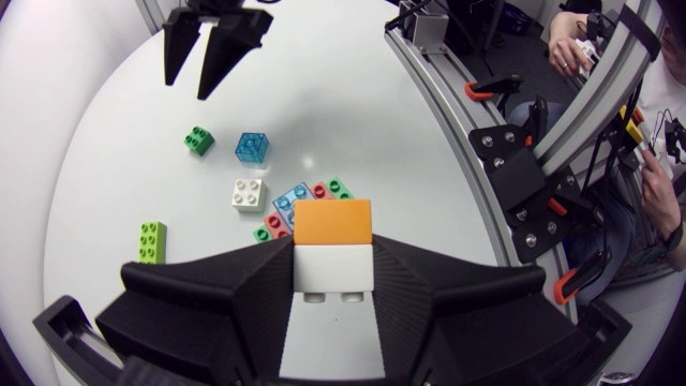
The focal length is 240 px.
Operator: Dragging the mouse pointer from the orange brick at (332, 220) to the small green plastic duplo brick at (153, 229) in this image, which way would it move, right or left?
1. left 2. right
Robot: 1
Operator: Suppose the orange brick at (332, 220) is dragged straight away from the small green plastic duplo brick at (153, 229). Which way does it move in the camera's view, right or left?
1. right 2. left
Robot: 1
